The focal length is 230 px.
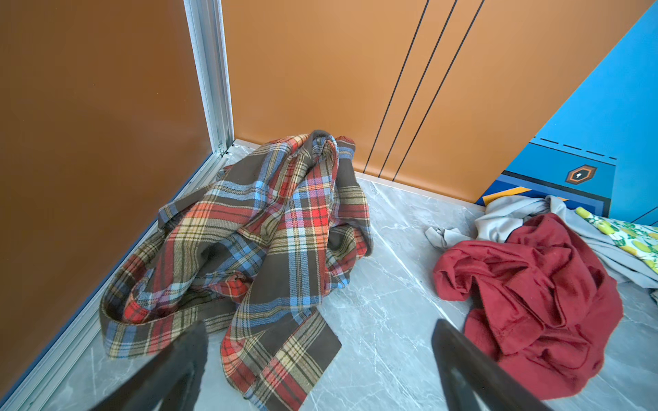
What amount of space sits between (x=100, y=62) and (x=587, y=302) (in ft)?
2.194

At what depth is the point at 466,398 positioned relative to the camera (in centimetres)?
8.0

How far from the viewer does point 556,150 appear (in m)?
0.444

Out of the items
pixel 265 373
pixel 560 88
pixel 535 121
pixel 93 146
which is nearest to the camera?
pixel 265 373

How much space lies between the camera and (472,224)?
0.478 metres

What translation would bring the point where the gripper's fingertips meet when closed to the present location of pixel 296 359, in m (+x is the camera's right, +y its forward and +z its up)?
(-0.028, 0.168, -0.117)

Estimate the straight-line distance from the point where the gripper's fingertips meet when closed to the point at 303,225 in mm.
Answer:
157

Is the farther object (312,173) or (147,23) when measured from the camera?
(147,23)

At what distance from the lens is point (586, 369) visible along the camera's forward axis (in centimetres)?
30.5

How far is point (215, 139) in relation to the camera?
52.4 centimetres

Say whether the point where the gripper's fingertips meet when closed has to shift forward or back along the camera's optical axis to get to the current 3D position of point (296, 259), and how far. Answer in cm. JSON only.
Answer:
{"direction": "forward", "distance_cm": 14.5}

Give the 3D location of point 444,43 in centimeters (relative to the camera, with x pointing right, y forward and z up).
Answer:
(19.5, 36.6, 23.6)

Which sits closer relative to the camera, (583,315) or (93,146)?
(93,146)

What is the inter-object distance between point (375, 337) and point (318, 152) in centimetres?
23.9

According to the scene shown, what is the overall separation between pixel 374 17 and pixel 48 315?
1.840 feet

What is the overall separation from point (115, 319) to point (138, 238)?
19.5 centimetres

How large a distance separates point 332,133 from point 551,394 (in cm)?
50.4

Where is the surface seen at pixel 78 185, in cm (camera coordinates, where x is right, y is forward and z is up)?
(-27.6, 26.1, 1.7)

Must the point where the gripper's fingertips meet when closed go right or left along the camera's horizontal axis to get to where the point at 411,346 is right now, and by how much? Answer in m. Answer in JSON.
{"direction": "right", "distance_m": 0.119}

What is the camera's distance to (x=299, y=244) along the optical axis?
0.794ft

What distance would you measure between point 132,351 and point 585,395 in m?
0.538

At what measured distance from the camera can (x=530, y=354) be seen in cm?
30.0

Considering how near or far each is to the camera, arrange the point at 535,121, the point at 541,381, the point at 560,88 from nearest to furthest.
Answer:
1. the point at 541,381
2. the point at 560,88
3. the point at 535,121

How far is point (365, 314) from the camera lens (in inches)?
12.66

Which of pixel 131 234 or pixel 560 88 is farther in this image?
pixel 560 88

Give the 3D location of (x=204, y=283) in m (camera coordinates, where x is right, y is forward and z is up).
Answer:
(-0.129, 0.251, -0.083)

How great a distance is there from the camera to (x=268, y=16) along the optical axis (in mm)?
383
